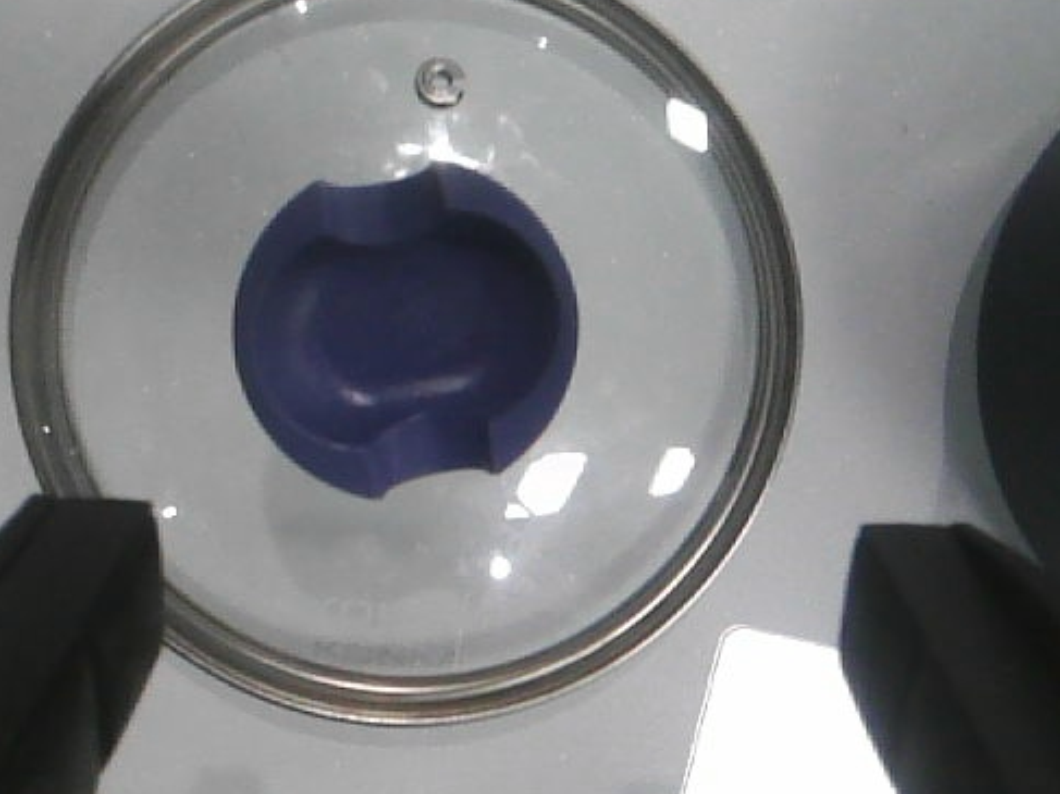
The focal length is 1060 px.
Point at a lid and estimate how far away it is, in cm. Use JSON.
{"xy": [408, 277], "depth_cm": 19.6}
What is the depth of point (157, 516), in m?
0.240
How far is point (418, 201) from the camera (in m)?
0.191
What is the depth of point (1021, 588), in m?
0.088
